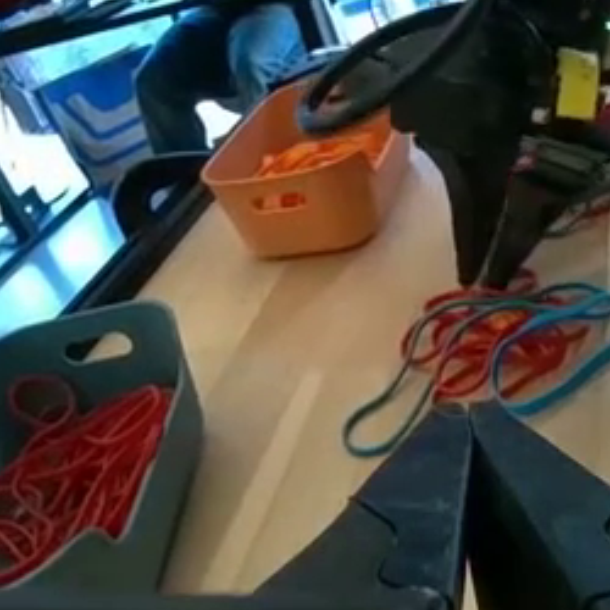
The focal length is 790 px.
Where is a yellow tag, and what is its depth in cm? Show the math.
Pixel: (577, 62)
Edges: (577, 117), (580, 52)
Size in pixels = √((580 − 577)² + (117 − 52)²) = 65 px
Actual size ≈ 2.5 cm
Distance = focal length × actual size ÷ size in pixels = 790 × 2.5 ÷ 65 = 30.4 cm
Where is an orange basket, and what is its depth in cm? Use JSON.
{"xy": [311, 208], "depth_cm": 45.0}
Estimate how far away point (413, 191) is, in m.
0.510
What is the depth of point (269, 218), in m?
0.460
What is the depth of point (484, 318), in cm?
37.3
